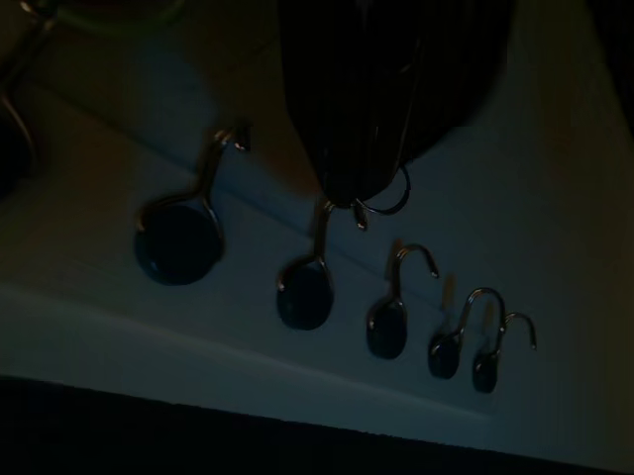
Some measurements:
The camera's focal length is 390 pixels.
The surface at (62, 280) — depth?

8.1 centimeters

How far from the surface at (254, 232) is the surface at (225, 218)?

1.0 centimeters

Say which is more distant from the camera: the surface at (370, 432) or the surface at (235, 286).

the surface at (370, 432)

Can you tell how far the surface at (161, 266) is from the camera?

9.2 centimeters

